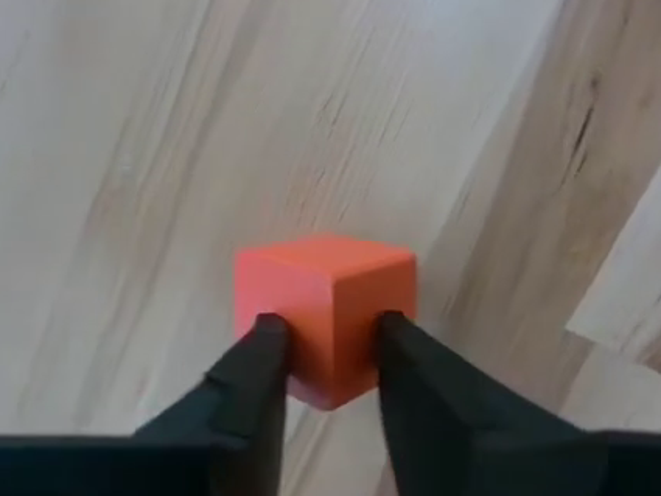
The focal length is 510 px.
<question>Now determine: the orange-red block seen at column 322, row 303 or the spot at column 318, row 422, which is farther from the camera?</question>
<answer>The spot at column 318, row 422</answer>
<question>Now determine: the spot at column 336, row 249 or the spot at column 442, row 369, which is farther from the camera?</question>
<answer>The spot at column 336, row 249</answer>
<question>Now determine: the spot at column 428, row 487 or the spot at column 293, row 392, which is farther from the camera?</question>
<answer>The spot at column 293, row 392</answer>
